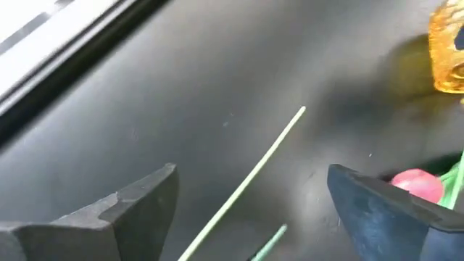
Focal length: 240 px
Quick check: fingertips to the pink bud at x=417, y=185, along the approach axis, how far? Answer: 2.4 inches ahead.
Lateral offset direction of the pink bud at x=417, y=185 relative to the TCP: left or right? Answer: For the pink bud at x=417, y=185, it's right.
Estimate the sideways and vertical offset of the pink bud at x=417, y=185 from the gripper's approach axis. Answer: The gripper should go 5.3 inches to the right and 1.8 inches down.
